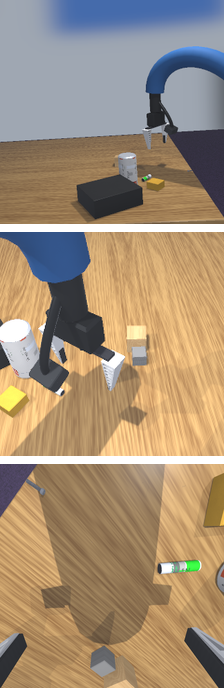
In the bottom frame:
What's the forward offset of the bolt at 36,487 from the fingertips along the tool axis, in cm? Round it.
Ignoring sideways offset, the bolt at 36,487 is ahead of the fingertips along the gripper's axis by 10 centimeters.
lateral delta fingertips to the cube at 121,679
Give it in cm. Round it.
I need to move sideways to line up with the cube at 121,679, and the move is 3 centimeters to the right.
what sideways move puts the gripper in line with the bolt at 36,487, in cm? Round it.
In the left-right direction, the bolt at 36,487 is displaced from the claw by 7 centimeters to the left.
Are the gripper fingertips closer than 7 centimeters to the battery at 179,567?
no
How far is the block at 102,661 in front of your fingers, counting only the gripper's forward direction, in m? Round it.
Ignoring sideways offset, the block at 102,661 is ahead of the fingertips along the gripper's axis by 0.08 meters.
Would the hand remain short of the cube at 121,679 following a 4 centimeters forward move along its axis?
yes
